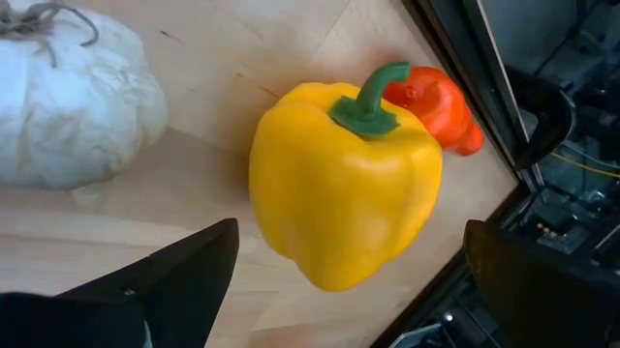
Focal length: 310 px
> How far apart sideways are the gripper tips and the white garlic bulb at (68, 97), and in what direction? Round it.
left: 6 centimeters
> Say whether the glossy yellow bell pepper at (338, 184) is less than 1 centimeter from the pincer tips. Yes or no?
no
